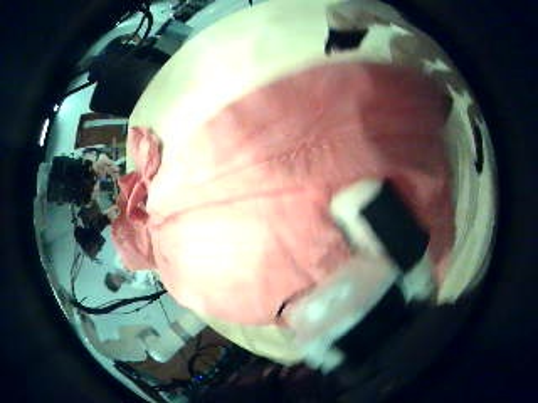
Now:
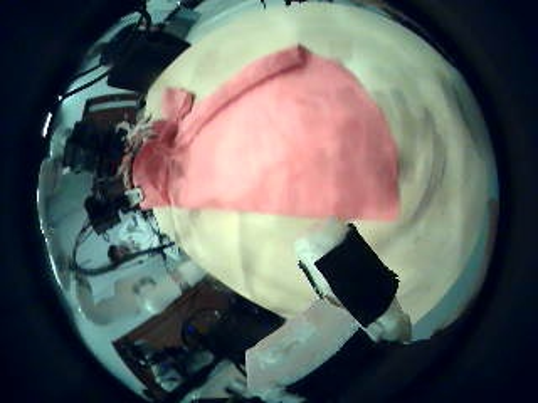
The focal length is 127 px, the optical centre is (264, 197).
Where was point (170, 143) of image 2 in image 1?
[142, 212]
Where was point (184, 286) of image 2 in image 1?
[186, 337]
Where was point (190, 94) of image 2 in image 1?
[157, 144]
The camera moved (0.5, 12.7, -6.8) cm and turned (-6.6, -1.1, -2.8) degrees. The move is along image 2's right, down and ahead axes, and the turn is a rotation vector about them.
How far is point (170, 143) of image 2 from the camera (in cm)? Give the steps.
In image 1: (142, 212)
Lens distortion: too large to triangulate
Estimated depth ≈ 24.6 cm
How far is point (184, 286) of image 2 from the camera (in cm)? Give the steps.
In image 1: (186, 337)
Lens distortion: too large to triangulate
Estimated depth ≈ 36.9 cm
